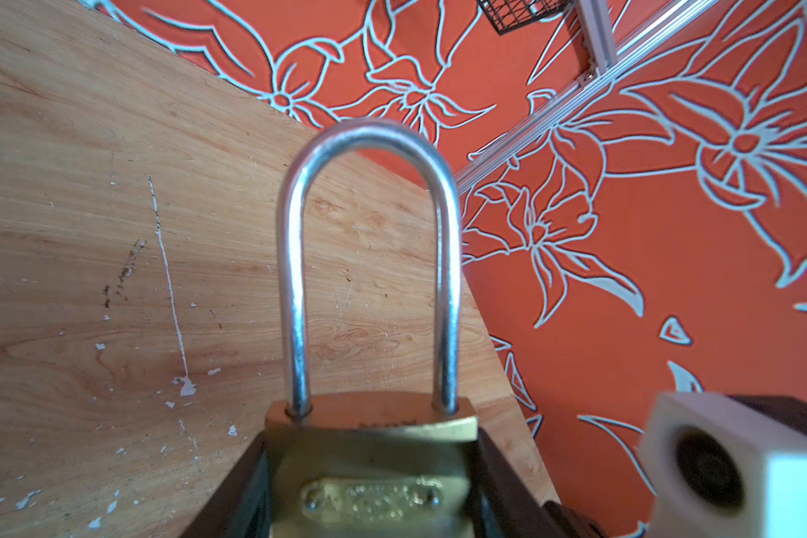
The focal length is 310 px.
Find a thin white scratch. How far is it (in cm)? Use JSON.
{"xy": [148, 175], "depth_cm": 27.6}
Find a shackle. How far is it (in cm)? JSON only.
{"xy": [319, 149], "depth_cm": 5.8}
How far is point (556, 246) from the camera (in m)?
0.635
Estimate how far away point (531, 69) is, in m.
0.571
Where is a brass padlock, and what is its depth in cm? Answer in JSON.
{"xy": [371, 485], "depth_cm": 7.5}
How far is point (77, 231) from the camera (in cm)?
22.0
